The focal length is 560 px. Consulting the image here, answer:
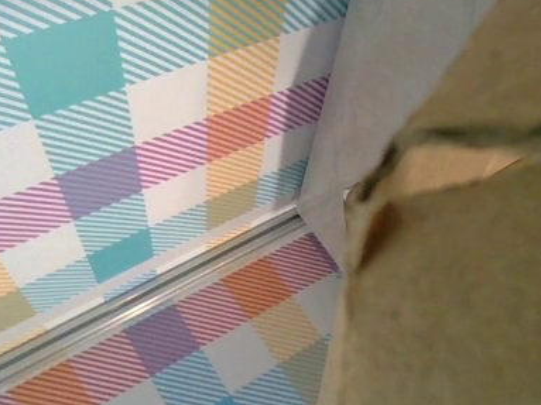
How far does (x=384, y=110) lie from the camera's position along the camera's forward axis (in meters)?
0.633

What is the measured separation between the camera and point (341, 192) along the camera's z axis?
2.624ft

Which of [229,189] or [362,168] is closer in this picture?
[362,168]

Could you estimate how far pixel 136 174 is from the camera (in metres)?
0.657

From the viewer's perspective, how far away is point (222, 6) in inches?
20.98

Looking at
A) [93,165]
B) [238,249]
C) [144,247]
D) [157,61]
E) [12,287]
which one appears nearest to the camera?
[157,61]

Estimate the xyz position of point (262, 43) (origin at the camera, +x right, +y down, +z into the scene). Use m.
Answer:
(-0.007, -0.166, 0.602)

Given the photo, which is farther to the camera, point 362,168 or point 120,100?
point 362,168

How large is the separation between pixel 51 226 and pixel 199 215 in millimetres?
224

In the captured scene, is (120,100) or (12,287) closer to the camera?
(120,100)

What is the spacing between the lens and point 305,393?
841mm

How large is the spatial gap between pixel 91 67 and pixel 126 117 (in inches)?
3.17

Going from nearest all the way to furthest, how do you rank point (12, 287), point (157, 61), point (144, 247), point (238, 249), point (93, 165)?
point (157, 61) < point (93, 165) < point (12, 287) < point (144, 247) < point (238, 249)

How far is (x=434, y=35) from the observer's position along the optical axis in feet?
1.716

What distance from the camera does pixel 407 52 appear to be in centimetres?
56.4

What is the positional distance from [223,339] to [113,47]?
51.5 centimetres

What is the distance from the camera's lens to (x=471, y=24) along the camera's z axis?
1.579 feet

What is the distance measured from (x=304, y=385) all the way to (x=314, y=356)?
51 mm

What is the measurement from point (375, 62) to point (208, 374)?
520mm

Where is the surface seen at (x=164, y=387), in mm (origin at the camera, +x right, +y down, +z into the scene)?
(-158, 278, 826)

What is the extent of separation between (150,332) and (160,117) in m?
0.400

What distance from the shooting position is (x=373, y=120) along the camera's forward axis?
660 millimetres

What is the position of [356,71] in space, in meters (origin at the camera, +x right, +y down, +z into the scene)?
(0.101, -0.151, 0.650)
